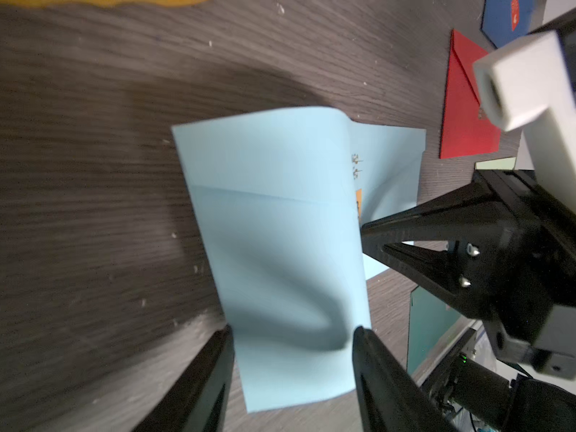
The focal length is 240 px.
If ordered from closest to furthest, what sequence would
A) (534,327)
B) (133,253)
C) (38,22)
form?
(38,22) → (133,253) → (534,327)

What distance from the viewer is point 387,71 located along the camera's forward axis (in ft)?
0.53

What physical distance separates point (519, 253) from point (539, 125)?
57 mm

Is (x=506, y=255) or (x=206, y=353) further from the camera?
(x=506, y=255)

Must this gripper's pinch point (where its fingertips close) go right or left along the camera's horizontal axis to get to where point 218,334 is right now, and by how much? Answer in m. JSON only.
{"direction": "left", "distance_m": 0.025}

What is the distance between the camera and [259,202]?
87mm

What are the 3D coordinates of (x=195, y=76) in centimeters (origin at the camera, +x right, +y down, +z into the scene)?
(-3.4, -4.9, 8.8)

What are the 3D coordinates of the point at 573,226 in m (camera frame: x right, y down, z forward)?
(0.130, 0.005, 0.110)

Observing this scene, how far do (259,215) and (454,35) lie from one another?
25.2cm

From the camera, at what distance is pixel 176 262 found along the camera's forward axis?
9.6 centimetres

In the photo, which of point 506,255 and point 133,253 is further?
point 506,255

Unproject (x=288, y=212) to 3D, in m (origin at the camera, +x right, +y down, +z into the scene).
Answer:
(0.000, -0.001, 0.088)

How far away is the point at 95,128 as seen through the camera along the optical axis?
0.242ft

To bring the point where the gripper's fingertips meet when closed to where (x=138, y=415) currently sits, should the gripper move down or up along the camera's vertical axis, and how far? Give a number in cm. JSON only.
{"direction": "down", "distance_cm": 2.6}

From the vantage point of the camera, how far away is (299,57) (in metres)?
0.12

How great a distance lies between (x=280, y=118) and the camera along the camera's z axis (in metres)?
0.08

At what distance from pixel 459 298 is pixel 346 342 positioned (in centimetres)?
8.8

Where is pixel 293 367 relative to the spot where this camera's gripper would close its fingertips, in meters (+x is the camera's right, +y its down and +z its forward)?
(0.002, 0.009, 0.002)

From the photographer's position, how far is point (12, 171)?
6.5cm

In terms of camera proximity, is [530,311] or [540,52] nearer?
[540,52]

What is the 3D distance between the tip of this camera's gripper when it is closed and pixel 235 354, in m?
0.02

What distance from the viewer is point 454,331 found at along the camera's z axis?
1.231 ft

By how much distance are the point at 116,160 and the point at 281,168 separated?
0.178ft

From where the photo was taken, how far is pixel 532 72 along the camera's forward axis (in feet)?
0.30

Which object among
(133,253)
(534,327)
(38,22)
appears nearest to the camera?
(38,22)

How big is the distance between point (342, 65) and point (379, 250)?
0.359 ft
